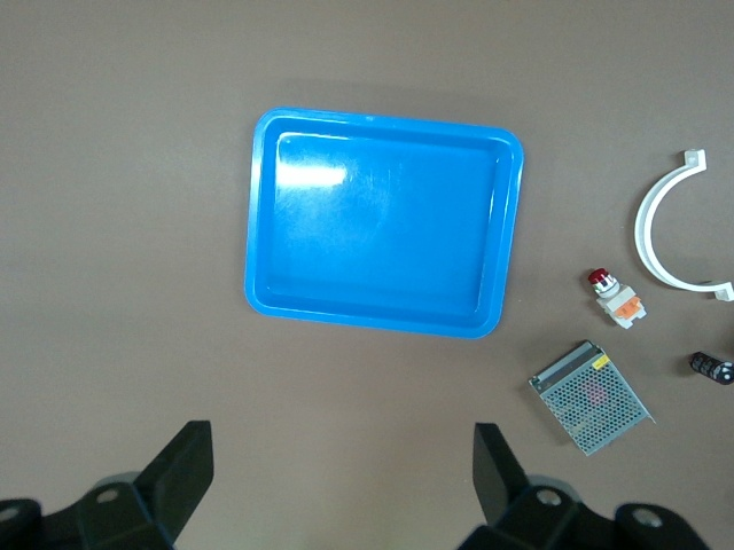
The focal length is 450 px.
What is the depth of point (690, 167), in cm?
54.4
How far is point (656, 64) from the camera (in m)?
0.547
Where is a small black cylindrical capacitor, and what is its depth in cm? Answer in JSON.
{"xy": [712, 367], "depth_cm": 56.2}
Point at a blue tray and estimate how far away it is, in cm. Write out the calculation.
Pixel: (381, 226)
Opposite edges: (250, 209), (511, 235)
Span in the image = sqrt((511 - 250)^2 + (235 - 209)^2) = 262 px
Physical span ≈ 33.0 cm
Distance from the camera = focal length * physical span / span in the image = 450 * 33.0 / 262 = 56.7 cm
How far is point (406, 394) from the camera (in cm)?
62.3
